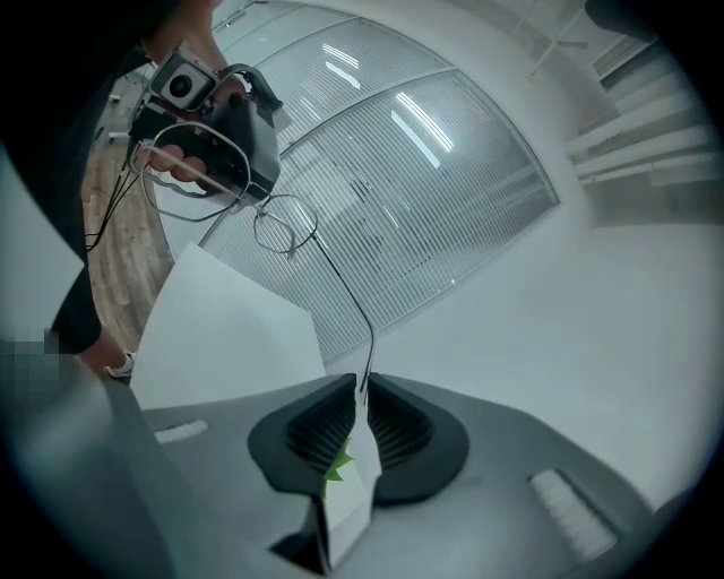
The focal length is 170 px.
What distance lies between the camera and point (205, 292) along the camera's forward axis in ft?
1.32

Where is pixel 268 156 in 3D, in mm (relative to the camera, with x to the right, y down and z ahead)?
(-61, -87, 90)

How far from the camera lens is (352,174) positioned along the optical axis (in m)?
0.74

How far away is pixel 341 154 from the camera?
732mm

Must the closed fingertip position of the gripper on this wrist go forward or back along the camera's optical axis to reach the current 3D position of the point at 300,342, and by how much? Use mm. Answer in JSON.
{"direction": "forward", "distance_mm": 541}

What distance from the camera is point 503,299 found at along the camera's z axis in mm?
625

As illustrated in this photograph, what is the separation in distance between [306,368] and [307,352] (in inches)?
2.67

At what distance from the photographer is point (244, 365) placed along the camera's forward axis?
399 mm

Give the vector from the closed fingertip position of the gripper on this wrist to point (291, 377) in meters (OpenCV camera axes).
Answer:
(-0.226, 0.248, 0.408)

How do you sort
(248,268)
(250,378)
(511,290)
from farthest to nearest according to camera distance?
(248,268)
(511,290)
(250,378)

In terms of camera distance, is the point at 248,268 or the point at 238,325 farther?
the point at 248,268

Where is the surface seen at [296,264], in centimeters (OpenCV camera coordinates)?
(-32.3, -11.9, 83.4)

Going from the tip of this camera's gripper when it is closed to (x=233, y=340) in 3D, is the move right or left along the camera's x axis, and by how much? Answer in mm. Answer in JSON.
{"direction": "left", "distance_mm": 354}

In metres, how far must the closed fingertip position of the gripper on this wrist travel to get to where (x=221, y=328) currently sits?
0.48

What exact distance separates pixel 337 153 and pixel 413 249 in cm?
61.8

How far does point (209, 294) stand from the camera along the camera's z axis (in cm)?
41.4

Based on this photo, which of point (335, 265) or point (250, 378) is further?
point (335, 265)

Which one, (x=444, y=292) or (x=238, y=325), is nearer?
(x=238, y=325)

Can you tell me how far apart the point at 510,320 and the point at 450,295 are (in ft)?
0.93

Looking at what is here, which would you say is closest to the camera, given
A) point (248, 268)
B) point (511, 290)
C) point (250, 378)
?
point (250, 378)

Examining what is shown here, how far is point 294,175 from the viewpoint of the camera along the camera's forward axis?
772 millimetres

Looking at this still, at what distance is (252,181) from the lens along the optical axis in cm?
8.6

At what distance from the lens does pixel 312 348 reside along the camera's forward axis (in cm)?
68.8

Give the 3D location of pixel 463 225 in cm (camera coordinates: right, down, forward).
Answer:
(48.8, -29.6, 72.4)

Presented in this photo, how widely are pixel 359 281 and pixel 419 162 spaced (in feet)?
2.15

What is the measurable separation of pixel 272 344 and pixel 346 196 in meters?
0.71

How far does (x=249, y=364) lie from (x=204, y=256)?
384 millimetres
